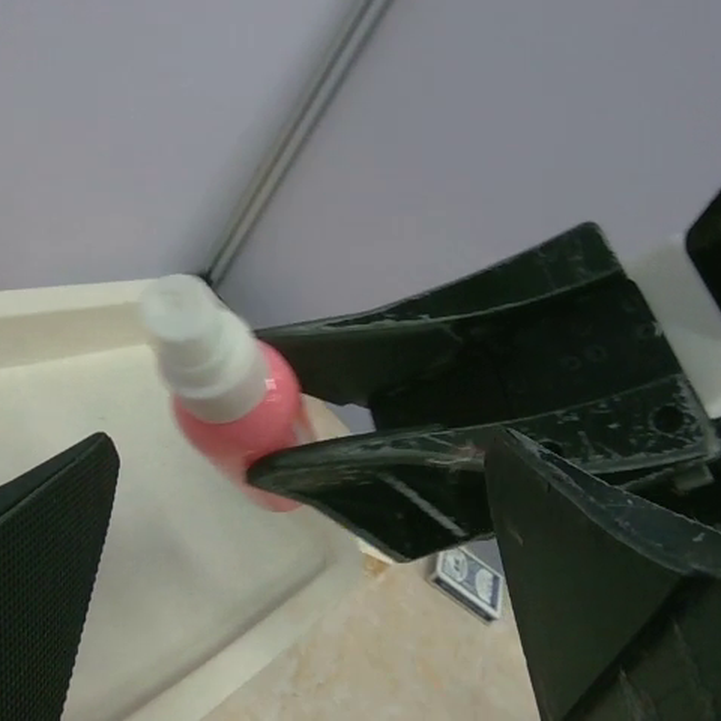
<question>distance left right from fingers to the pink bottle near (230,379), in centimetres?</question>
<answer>Should be 1.5 cm left.</answer>
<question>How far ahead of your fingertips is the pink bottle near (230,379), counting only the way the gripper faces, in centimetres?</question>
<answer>Around 0.5 cm to go.</answer>
